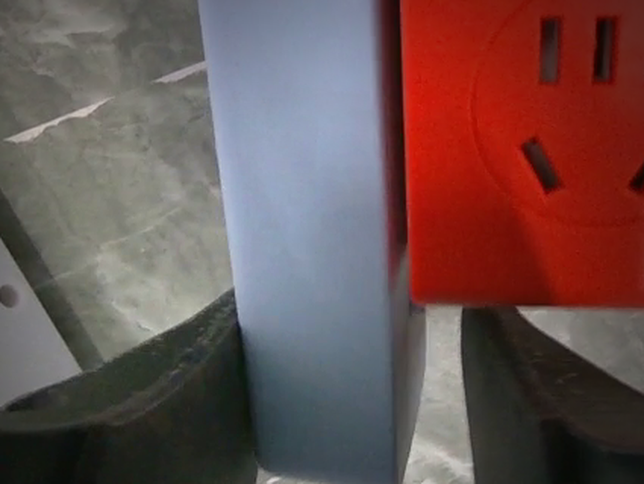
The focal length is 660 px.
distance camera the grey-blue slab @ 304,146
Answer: about 9.1 centimetres
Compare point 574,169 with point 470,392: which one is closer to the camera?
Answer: point 574,169
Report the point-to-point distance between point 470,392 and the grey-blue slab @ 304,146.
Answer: about 6.8 centimetres
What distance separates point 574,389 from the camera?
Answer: about 8.2 centimetres
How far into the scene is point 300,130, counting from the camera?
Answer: about 9.0 centimetres
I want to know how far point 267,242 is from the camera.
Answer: about 9.9 centimetres
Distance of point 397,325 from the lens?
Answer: about 10.3 centimetres
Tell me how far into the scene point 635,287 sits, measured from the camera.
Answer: about 8.5 centimetres
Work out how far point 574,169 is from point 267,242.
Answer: about 4.5 centimetres
